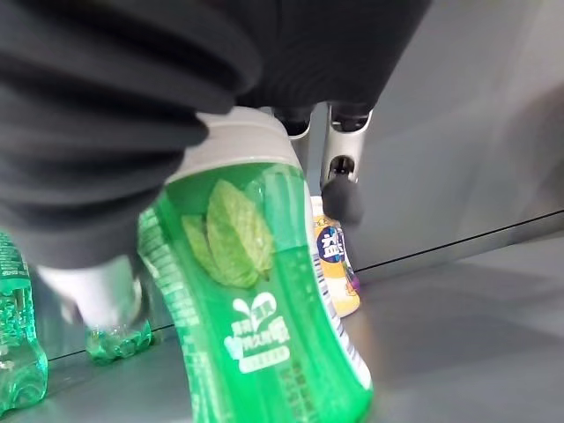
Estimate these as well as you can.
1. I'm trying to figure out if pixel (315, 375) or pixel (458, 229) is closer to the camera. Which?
pixel (315, 375)
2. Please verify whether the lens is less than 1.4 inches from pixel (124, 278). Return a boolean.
false
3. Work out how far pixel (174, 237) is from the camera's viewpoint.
roughly 2.8 inches
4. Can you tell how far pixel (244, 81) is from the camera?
roughly 2.6 inches
